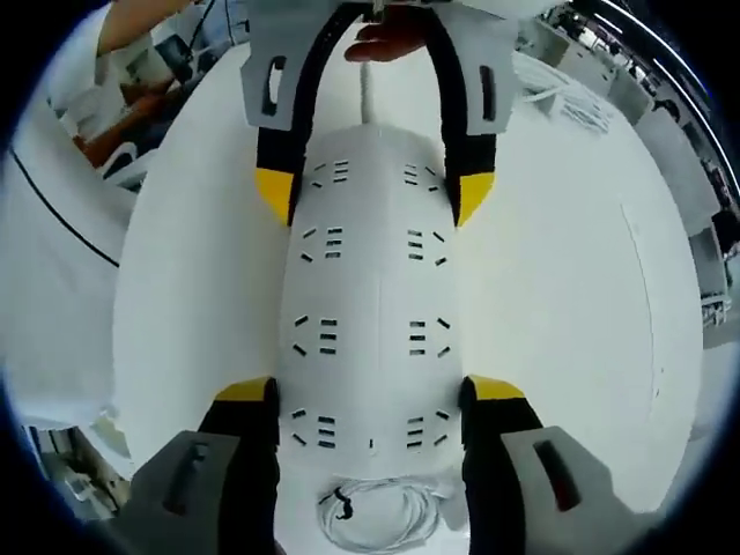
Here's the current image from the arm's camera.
How far off is point (328, 239) from the strip @ (370, 312)? 1.6 inches
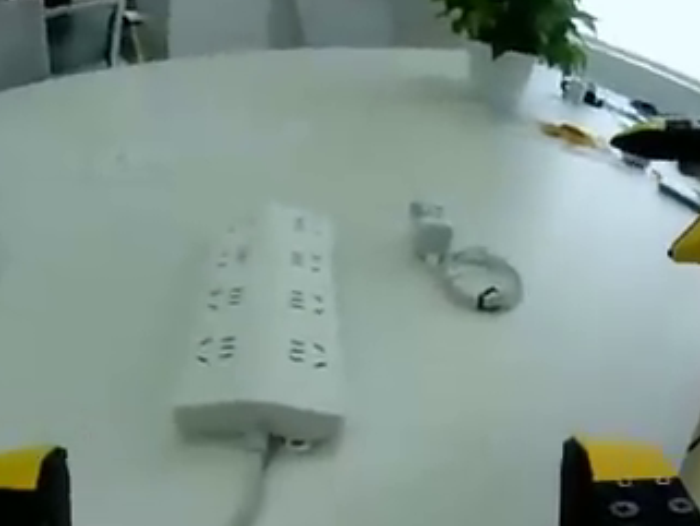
How far off is the white charger @ (430, 225) from the white power strip @ (264, 328)? 7.1 inches
